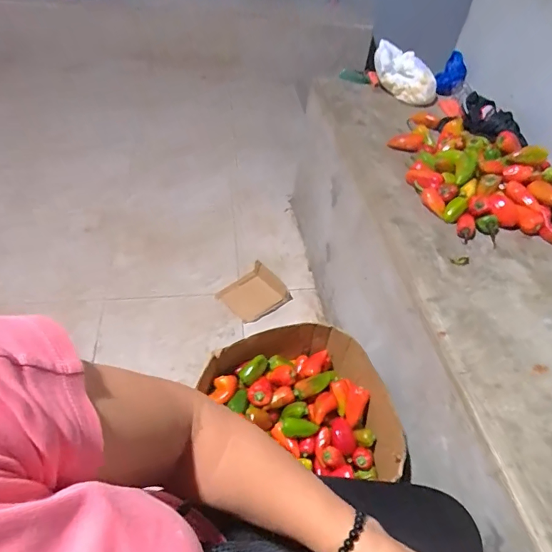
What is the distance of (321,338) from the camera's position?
2.977 ft

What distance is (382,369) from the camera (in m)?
0.87

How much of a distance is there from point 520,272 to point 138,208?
1249 mm

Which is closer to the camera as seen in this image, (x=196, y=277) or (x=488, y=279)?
(x=488, y=279)

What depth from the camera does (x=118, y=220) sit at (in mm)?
1548

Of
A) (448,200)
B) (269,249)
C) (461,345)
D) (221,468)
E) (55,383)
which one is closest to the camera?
(55,383)

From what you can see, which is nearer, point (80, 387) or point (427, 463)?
point (80, 387)

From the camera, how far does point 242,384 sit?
34.44 inches

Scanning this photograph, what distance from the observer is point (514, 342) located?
0.67 metres

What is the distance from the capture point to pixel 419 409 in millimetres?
714

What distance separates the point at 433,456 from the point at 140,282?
980mm

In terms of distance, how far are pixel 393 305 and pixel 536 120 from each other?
60.6 centimetres

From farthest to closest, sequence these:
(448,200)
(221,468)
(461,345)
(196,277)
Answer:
(196,277) > (448,200) > (461,345) > (221,468)

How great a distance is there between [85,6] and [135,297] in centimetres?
152.0

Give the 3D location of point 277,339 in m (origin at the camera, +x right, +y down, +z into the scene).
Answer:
(0.002, 0.136, 0.892)

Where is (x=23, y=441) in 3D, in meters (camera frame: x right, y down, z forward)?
(-0.111, 0.073, 0.183)

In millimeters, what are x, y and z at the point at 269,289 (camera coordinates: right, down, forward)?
(-19, 44, 1313)

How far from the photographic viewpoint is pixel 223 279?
1304 millimetres

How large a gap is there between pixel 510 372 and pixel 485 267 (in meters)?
0.22

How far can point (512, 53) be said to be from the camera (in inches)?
39.41

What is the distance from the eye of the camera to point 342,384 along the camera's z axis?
2.838 feet

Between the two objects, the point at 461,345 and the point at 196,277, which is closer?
the point at 461,345

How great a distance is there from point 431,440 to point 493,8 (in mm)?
1030
